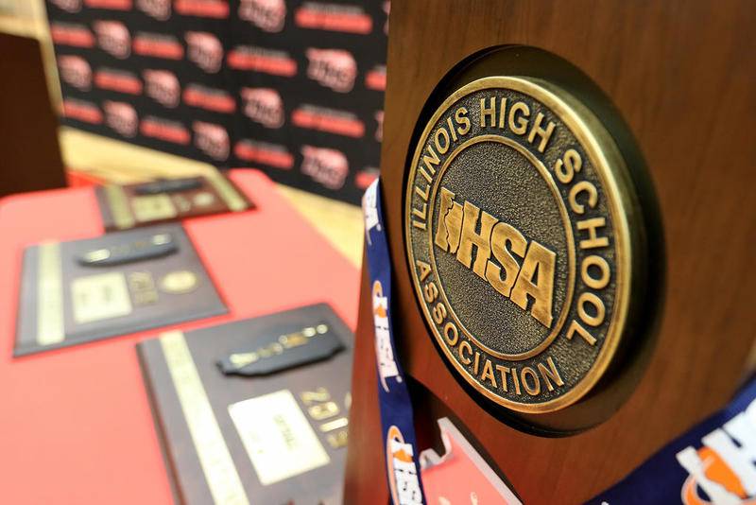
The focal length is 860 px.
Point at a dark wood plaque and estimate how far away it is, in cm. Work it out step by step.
Location: (111, 289)
Opposite edges: (19, 304), (206, 270)
Size in pixels = sqrt((206 - 19)**2 + (304 - 270)**2) = 190 px
True size ~ 27.0 cm
Distance = focal length * true size / size in pixels = 860 * 27.0 / 190 = 122.2 cm
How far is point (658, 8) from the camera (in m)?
0.489
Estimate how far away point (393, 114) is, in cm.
65.3
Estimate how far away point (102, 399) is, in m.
1.008
